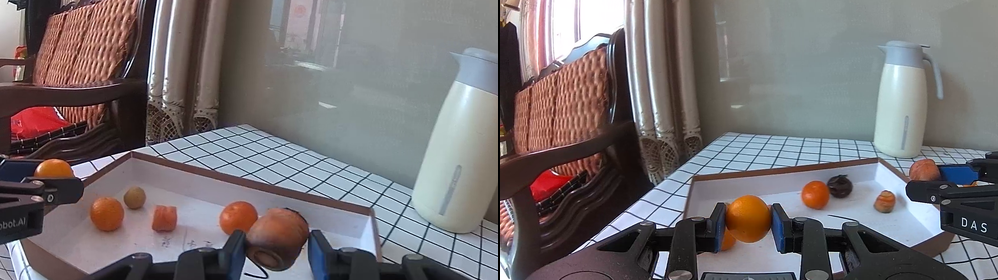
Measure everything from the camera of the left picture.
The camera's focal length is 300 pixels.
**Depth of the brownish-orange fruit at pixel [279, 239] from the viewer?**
I'd say 13.4 centimeters.

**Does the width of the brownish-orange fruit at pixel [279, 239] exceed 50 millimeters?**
nope

